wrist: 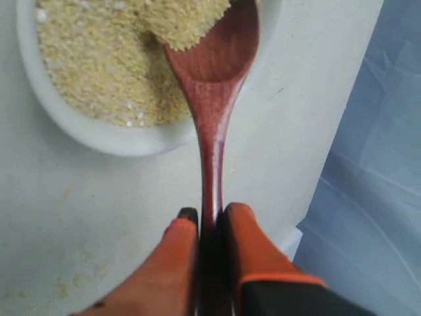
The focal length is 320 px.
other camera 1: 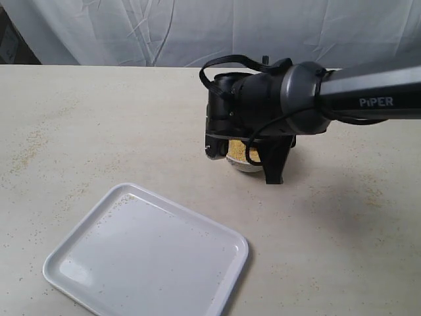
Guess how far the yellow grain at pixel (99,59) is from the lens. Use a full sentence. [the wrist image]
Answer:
The yellow grain at pixel (99,59) appears at a camera distance of 12.0 cm.
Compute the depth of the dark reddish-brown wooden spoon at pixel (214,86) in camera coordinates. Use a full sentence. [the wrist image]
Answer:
The depth of the dark reddish-brown wooden spoon at pixel (214,86) is 11.9 cm.
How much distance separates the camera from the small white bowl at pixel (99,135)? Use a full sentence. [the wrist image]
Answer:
The distance between the lens and the small white bowl at pixel (99,135) is 13.4 cm.
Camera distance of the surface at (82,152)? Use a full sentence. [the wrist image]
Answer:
The estimated depth of the surface at (82,152) from the camera is 19.9 cm.
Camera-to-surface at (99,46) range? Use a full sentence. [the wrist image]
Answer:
The range from the camera to the surface at (99,46) is 11.7 cm.
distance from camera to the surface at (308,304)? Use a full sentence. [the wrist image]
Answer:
The camera is separated from the surface at (308,304) by 6.1 cm.
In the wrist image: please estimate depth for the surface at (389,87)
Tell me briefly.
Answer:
The surface at (389,87) is at a depth of 54.3 cm.
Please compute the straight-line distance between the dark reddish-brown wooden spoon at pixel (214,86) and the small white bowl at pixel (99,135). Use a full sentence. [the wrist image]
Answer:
As the crow flies, the dark reddish-brown wooden spoon at pixel (214,86) to the small white bowl at pixel (99,135) is 5.3 cm.
